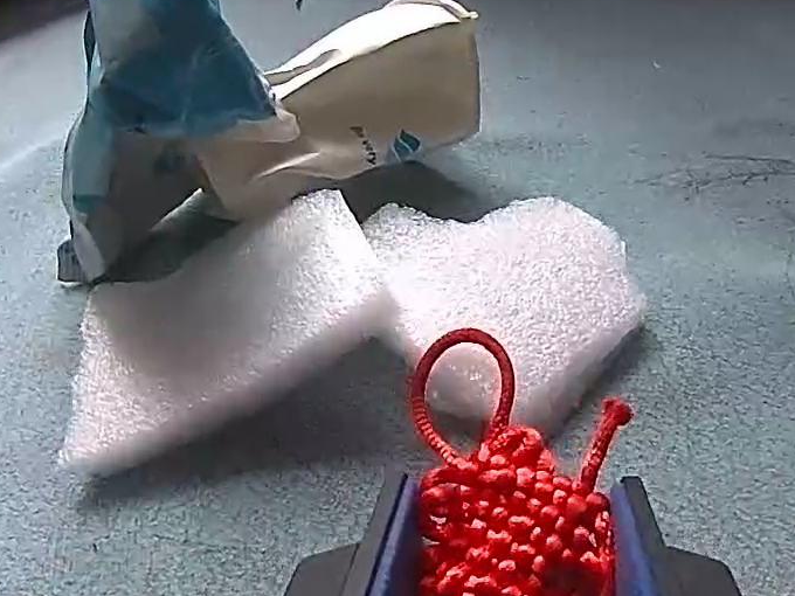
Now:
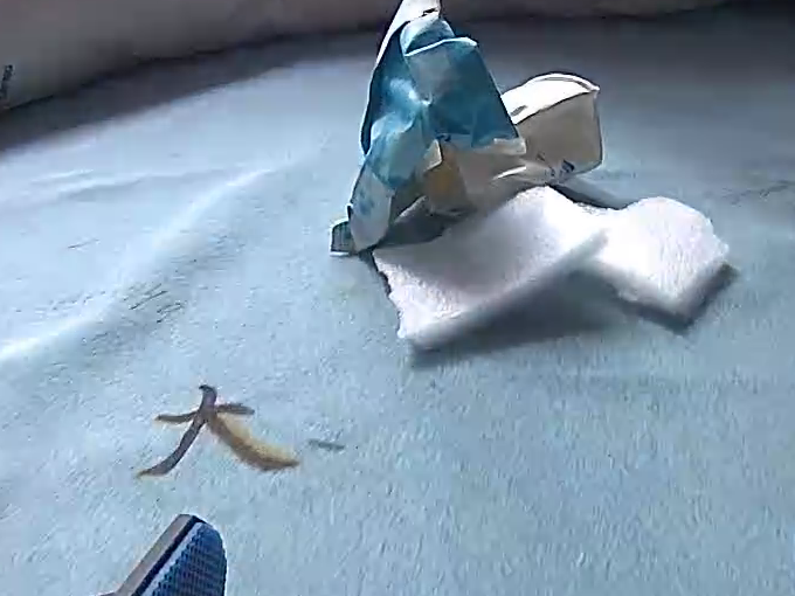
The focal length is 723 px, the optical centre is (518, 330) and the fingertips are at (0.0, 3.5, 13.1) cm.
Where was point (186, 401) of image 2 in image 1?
out of view
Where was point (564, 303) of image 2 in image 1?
[338, 397]
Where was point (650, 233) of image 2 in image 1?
[506, 272]
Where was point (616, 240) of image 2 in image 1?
[438, 289]
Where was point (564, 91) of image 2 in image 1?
[416, 23]
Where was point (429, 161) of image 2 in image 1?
[138, 160]
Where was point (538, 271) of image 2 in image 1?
[271, 357]
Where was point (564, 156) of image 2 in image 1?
[406, 124]
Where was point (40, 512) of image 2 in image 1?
out of view
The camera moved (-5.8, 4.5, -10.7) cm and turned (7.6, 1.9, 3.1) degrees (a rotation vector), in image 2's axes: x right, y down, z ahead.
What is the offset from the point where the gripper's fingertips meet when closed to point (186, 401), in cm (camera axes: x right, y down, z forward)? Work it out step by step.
Match in image 1: out of view, so can't triangulate
Estimated depth ≈ 20.1 cm
Right of the camera ≈ -10.0 cm
Down from the camera ≈ 2.1 cm
From the fingertips = (right, down, depth) - fingertips = (-10.0, 2.1, 20.1) - (0.0, 3.5, 13.1) = (-10.0, -1.4, 7.0) cm
Between the fingers? no
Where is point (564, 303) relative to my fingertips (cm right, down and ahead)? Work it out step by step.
Match in image 1: (338, 397)
Lens distortion: small
With the camera's turn undone = (338, 397) rotated by (-7.6, -1.9, -3.1) degrees = (315, 507)
Parallax in x = 315 - 564 = -249 px
Pixels from centre = 315 - 518 = -203 px
Depth = (focal length × move right - pixels from centre × move ahead) / parallax = (723 × (-5.8) - (-203) × (-10.7)) / (-249) = (-4193.4 - 2172.1) / (-249) = -6365.5 / (-249) = 25.6 cm
Right of the camera = (x - centre x) × depth / focal length = (564 - 518) × 25.6 / 723 = 1.6 cm
Down from the camera = (y - centre y) × depth / focal length = (303 - 330) × 25.6 / 723 = -1.0 cm
From the fingertips = (right, down, depth) - fingertips = (1.6, -1.0, 25.6) - (0.0, 3.5, 13.1) = (1.6, -4.5, 12.5) cm
Between the fingers? no
